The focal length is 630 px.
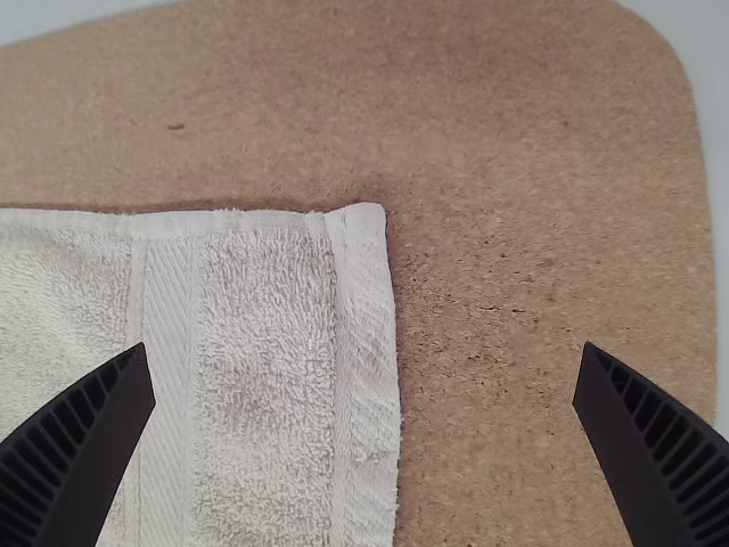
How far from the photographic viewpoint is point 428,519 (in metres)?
0.179

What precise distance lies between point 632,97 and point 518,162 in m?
0.050

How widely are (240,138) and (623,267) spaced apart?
131 mm

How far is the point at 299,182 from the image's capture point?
0.647 feet

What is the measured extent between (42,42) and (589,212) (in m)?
0.239

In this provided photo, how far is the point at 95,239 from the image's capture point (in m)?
0.204

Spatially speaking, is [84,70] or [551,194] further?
[84,70]

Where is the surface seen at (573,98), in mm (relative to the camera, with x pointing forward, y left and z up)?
(191, -67, 63)

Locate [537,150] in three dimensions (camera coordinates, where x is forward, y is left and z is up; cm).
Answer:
(19.0, -5.2, 4.3)

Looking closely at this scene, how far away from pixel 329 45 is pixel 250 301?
93 mm

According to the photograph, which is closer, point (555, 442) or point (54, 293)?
point (555, 442)

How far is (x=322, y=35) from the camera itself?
0.206 m

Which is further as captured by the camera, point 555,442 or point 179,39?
point 179,39

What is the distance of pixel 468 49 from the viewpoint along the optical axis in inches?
7.82

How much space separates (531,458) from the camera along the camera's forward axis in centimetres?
17.6

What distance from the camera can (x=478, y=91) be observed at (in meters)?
0.196

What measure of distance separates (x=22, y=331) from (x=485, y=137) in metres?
0.181

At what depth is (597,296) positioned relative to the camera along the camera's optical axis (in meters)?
0.180

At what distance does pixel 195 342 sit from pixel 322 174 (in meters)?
0.067

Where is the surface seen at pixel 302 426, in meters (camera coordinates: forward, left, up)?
(0.186, 0.021, -0.042)

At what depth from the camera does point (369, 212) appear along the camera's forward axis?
192 millimetres
